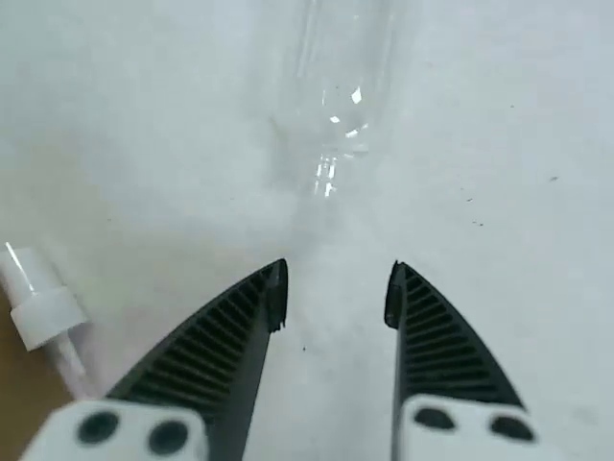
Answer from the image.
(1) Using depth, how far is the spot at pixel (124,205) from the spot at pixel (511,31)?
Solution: Approximately 162 mm.
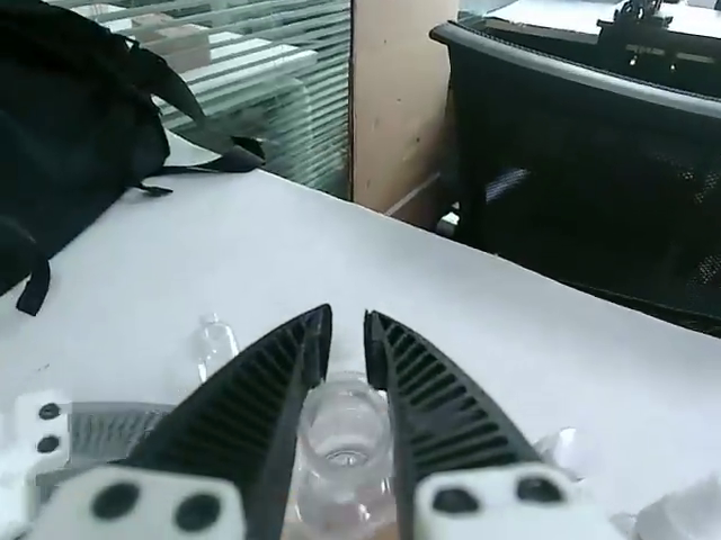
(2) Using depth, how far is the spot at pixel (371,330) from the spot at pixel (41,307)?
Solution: Approximately 463 mm.
